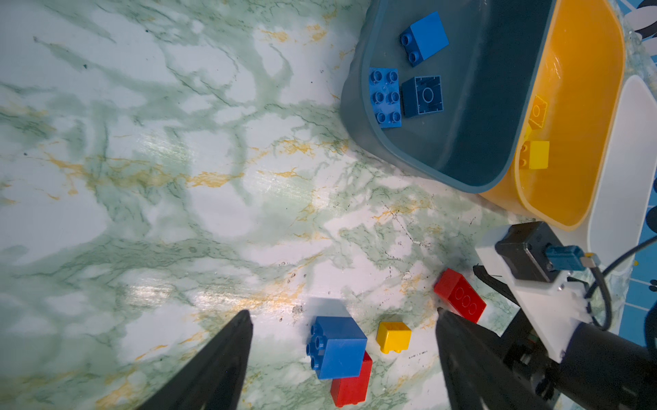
How far away from the viewer does the blue brick @ x=338, y=340 sit?
A: 36.7 centimeters
B: 70.5 centimeters
C: 19.1 centimeters
D: 135.3 centimeters
C
Quick one: depth of the small red lego @ x=455, y=291?
A: 36.5 centimeters
B: 18.0 centimeters
C: 51.8 centimeters
D: 25.6 centimeters
D
Please work out how wide the blue brick @ x=338, y=340 is.
A: 5.2 centimeters
B: 10.1 centimeters
A
Quick question, how long is the yellow lego @ x=393, y=336?
A: 0.5 centimeters
B: 1.8 centimeters
C: 3.6 centimeters
D: 0.9 centimeters
C
Say how far the yellow lego @ x=393, y=336 is from the small red lego @ x=455, y=291.
A: 5.6 centimeters
B: 8.4 centimeters
B
In this picture, how far from the camera is the yellow lego @ x=393, y=336?
A: 46.3 centimeters
B: 65.0 centimeters
C: 23.5 centimeters
D: 33.0 centimeters
C
